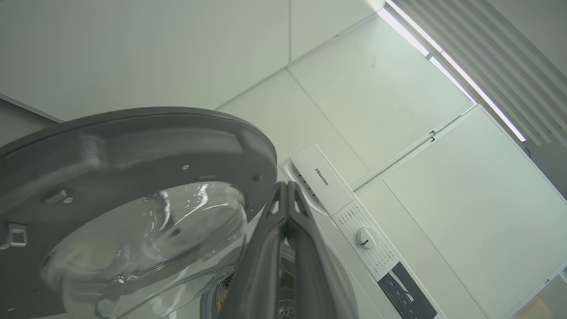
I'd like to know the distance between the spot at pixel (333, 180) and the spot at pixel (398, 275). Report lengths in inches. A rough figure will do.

Around 9 in, point to point.

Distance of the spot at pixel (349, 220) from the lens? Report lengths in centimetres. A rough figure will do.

I'd say 48 cm.

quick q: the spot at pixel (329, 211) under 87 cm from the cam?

Yep.

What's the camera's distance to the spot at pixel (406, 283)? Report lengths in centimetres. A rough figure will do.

44 cm, roughly.

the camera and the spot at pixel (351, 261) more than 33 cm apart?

Yep.

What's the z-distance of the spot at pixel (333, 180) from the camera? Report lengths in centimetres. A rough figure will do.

About 51 cm.

